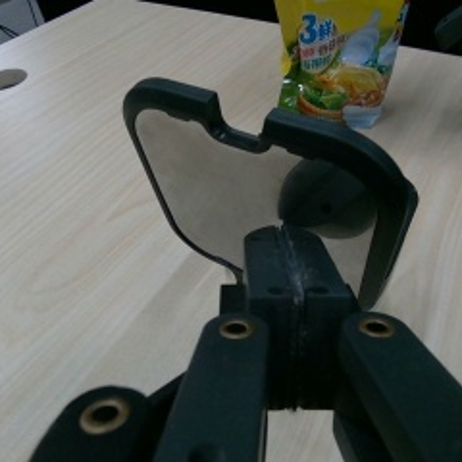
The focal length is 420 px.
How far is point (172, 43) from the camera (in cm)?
49.0
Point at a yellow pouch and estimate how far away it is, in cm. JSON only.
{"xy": [341, 33], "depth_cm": 30.1}
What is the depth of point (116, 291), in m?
0.25
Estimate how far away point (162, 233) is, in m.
0.28
